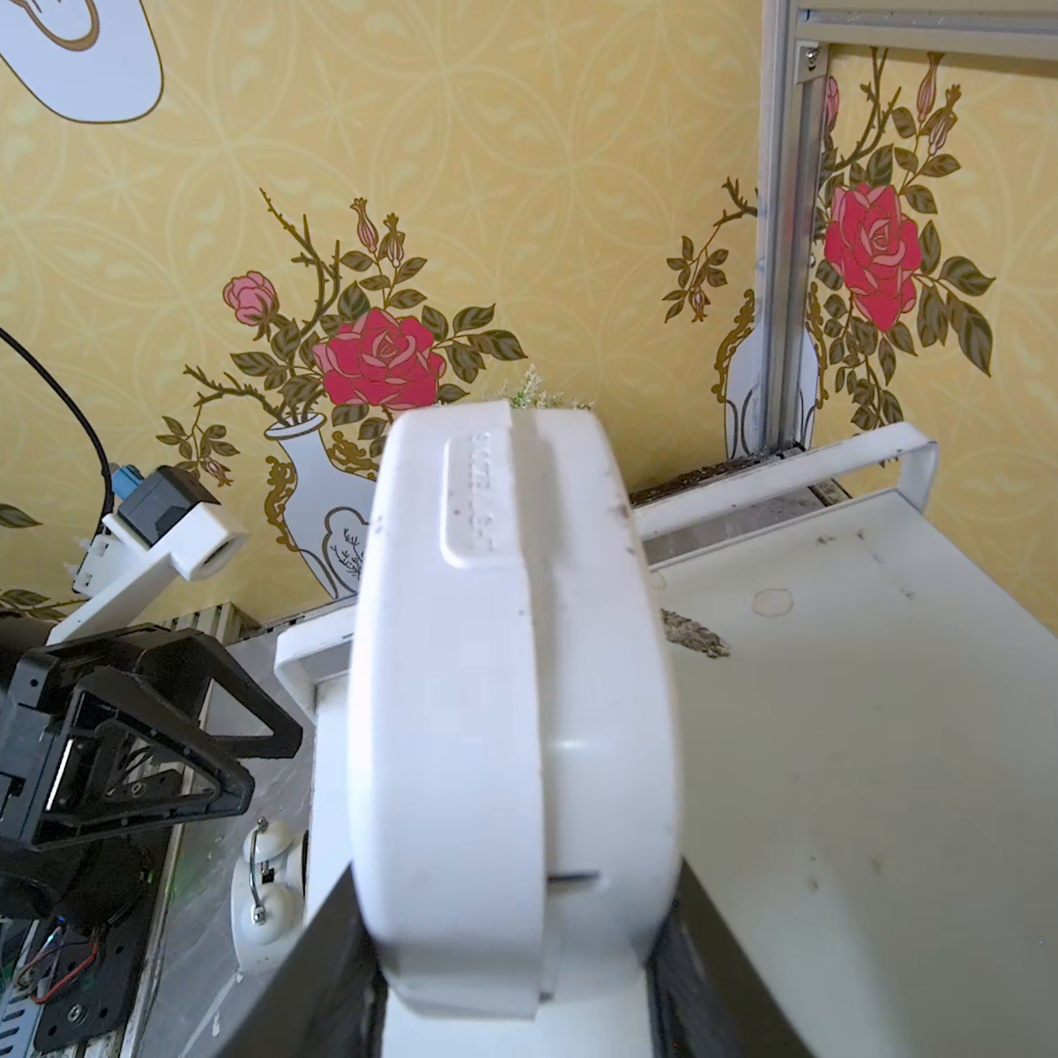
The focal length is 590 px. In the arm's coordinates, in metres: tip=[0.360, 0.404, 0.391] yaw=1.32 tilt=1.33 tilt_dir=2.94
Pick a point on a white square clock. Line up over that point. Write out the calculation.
White square clock: pixel (512, 714)
Spot straight below the gripper: (510, 871)
Offset right in the picture ≈ 0.009 m
Offset up in the picture ≈ -0.002 m
Picture right, in the arm's axes = (cos(yaw), sin(yaw)) = (cos(1.32), sin(1.32)) = (0.248, 0.969)
Picture up, in the arm's axes = (-sin(yaw), cos(yaw)) = (-0.969, 0.248)
Move = offset right × picture right + offset up × picture up = 0.009 × (0.248, 0.969) + (-0.002) × (-0.969, 0.248) = (0.004, 0.008) m
Goal = tip + move = (0.360, 0.404) + (0.004, 0.008) = (0.364, 0.412) m
Distance to move = √(0.004² + 0.008²) = 0.009 m
Already lined up (within 0.02 m)? 0.009 < 0.02, so yes
